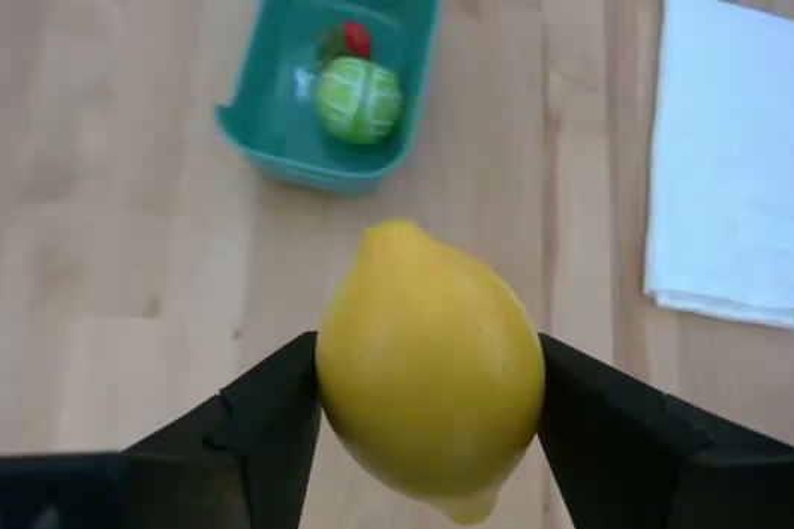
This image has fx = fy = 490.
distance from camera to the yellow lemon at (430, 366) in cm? 7.9
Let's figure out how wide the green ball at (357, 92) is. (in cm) 5.1
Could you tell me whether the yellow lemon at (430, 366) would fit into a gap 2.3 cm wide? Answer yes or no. No.
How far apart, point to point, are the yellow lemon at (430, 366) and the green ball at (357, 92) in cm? 22.7
